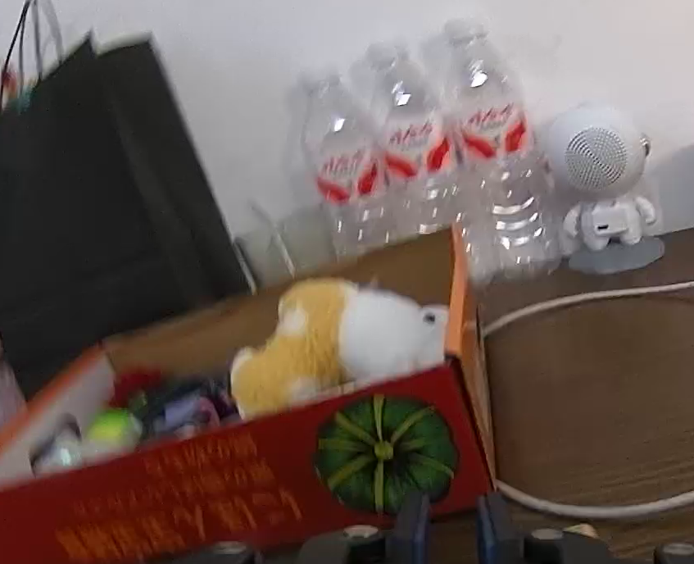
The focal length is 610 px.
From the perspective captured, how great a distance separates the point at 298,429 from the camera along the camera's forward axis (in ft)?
0.780

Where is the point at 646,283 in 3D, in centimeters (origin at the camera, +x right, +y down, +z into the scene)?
(22.0, -0.3, 41.4)

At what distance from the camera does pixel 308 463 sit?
244mm

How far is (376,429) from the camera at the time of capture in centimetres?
23.3

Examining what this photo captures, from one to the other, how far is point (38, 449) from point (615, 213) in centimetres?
48.8

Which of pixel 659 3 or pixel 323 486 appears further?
pixel 659 3

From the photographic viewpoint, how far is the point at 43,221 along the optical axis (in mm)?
532

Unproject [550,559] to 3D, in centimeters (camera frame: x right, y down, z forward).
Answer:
(3.2, 4.5, 8.7)

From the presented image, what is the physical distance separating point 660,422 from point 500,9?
385 millimetres

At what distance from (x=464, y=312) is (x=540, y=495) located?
91mm

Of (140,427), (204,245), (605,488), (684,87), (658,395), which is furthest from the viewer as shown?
(204,245)

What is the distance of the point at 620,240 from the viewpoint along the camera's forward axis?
0.471 meters

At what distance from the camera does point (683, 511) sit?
0.196 metres

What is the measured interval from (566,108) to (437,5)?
0.482 ft

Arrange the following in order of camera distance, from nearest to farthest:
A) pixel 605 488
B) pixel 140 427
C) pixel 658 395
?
pixel 605 488 < pixel 658 395 < pixel 140 427

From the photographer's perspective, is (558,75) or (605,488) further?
(558,75)

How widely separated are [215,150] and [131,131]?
0.367 ft

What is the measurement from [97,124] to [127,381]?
0.219 m

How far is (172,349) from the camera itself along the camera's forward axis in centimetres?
50.3

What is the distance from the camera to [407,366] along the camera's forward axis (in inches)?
12.42

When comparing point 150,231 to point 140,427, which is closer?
point 140,427

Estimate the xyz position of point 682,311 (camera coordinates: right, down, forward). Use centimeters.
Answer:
(21.5, 1.5, 35.1)

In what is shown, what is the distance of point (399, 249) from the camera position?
44.4cm
